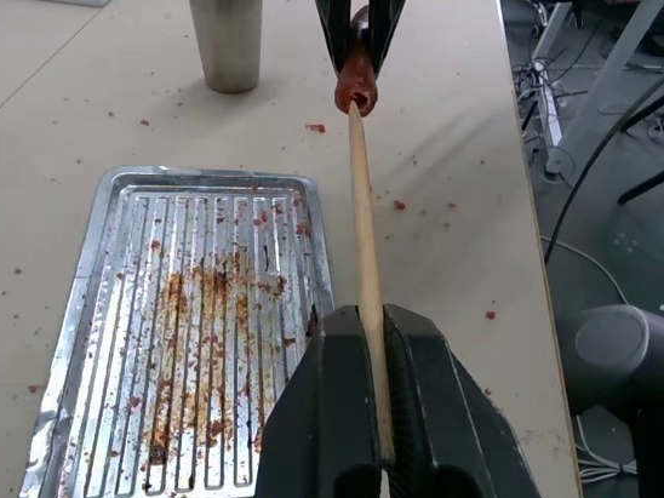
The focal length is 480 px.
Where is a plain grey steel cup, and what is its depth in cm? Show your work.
Position in the image: (227, 23)
Opposite edges: (199, 46), (259, 46)
Span in pixels = 259 - 199 = 60 px
True span ≈ 4.9 cm
Distance = focal length × true span / span in pixels = 480 × 4.9 / 60 = 39.2 cm
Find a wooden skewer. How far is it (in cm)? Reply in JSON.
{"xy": [372, 308], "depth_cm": 9.5}
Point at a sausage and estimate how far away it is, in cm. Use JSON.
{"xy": [355, 72], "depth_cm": 17.5}
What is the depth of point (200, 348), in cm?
24.7
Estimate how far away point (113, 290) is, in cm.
26.4
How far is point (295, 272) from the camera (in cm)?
28.2
